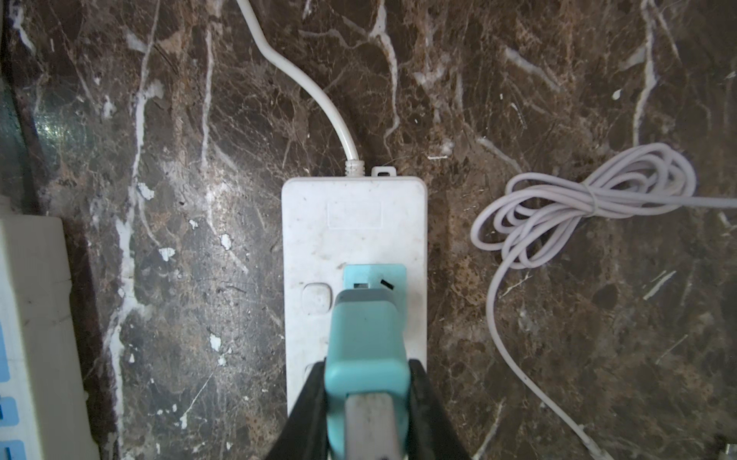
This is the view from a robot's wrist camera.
> What's the range from the camera to the spot at (x=467, y=17)?
16.0 cm
> What's the range from the camera to the spot at (x=661, y=183)?
14.6 cm
> What's the range from the camera to the spot at (x=571, y=155)?
16.5 cm
> What's the range from the camera to the spot at (x=418, y=387)?
7.1 cm
> What's the range from the camera to the spot at (x=474, y=417)?
17.4 cm
